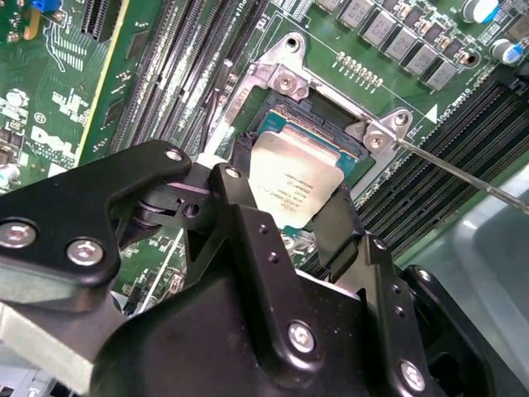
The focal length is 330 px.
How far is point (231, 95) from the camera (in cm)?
13.8
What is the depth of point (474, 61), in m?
0.125
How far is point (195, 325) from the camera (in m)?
0.061
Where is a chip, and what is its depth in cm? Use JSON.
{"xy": [114, 111], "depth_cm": 13.2}
